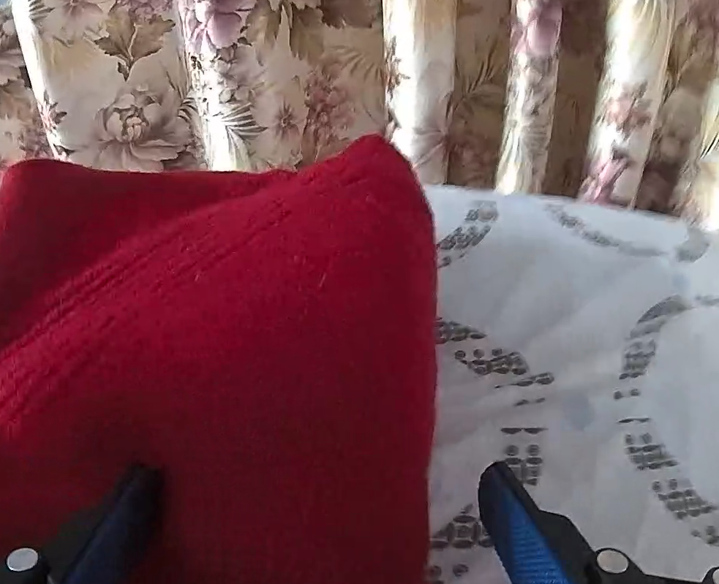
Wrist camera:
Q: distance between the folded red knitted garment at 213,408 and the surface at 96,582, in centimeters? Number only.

5.3

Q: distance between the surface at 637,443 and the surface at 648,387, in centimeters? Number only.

3.5

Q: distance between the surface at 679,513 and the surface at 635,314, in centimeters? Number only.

11.6

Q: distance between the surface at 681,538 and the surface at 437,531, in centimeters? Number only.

10.5

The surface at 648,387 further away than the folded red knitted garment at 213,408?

Yep

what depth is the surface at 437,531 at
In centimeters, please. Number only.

14.2

